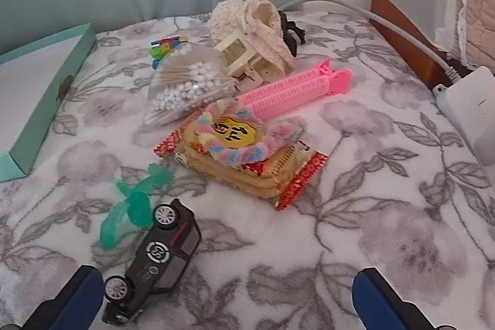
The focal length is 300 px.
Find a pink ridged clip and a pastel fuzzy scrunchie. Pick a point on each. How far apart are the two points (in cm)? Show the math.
Pink ridged clip: pixel (294, 86), depth ≈ 23.3 cm
Pastel fuzzy scrunchie: pixel (245, 138), depth ≈ 19.0 cm
Offset across the image ≈ 6.6 cm
Depth offset = 23.3 - 19.0 = 4.3 cm
Straight-line distance = √(offset across the image² + depth offset²) = √(6.6² + 4.3²) = 7.9 cm
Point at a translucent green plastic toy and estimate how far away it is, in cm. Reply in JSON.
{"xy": [131, 207], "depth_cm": 17.2}
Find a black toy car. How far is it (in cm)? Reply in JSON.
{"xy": [154, 261], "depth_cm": 14.2}
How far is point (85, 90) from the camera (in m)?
0.312
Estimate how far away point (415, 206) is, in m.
0.173
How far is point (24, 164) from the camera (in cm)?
22.6
